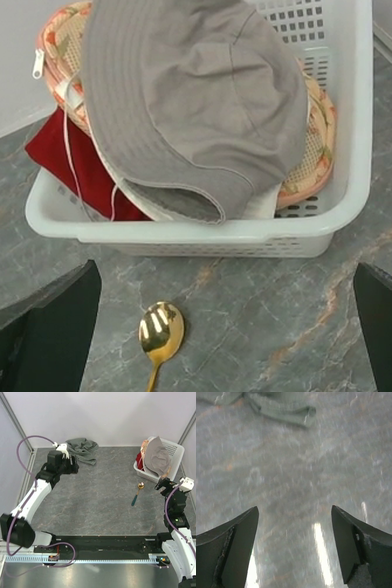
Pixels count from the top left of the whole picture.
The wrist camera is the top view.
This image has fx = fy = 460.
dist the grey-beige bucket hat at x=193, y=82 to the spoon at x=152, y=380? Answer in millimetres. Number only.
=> 248
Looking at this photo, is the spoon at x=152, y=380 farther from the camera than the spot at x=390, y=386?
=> yes
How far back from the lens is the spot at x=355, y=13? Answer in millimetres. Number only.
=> 389
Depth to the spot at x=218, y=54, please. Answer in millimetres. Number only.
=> 403
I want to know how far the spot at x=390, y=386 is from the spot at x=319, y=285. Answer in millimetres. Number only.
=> 254
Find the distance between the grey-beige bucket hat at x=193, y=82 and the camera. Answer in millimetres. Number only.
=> 397
